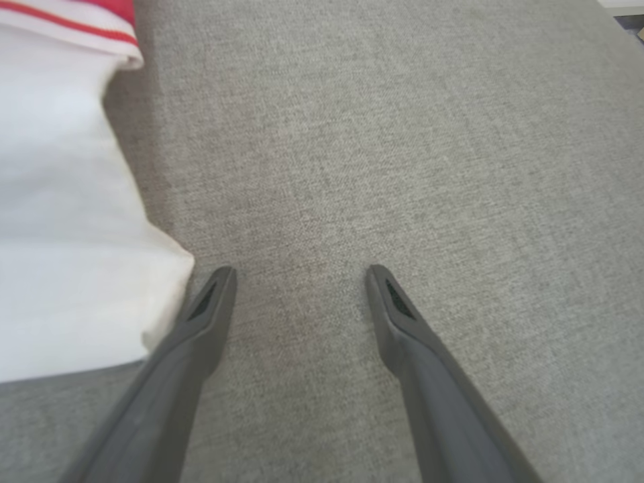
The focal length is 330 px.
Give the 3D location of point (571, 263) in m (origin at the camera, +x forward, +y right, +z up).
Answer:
(0.118, 0.089, -0.008)

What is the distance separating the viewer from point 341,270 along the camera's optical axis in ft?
0.344

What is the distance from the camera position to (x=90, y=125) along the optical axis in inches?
2.84

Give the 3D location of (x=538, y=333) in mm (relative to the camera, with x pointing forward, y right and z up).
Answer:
(107, 71, -30)

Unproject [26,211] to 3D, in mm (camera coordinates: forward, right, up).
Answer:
(79, -73, 8)

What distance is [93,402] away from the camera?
0.271 ft

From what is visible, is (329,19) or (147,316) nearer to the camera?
(147,316)

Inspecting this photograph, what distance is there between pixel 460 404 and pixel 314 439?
45mm

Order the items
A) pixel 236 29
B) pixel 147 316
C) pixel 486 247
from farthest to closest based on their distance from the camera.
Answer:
pixel 236 29 > pixel 486 247 > pixel 147 316

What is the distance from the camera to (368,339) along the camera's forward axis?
3.87 inches

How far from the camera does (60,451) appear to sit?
0.078 m

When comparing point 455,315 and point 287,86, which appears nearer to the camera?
point 455,315

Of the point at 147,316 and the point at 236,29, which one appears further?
the point at 236,29

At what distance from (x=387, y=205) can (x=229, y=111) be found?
0.065 meters

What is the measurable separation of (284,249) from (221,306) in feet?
0.089

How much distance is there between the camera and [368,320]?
0.100 m

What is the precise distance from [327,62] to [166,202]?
84mm

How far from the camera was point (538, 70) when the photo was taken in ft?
0.505

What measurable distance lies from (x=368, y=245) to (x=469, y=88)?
0.085 m

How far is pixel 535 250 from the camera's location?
0.117 m

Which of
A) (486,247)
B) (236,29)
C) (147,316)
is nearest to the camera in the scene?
(147,316)

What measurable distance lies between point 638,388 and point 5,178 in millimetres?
192

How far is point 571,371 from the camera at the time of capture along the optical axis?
104 millimetres
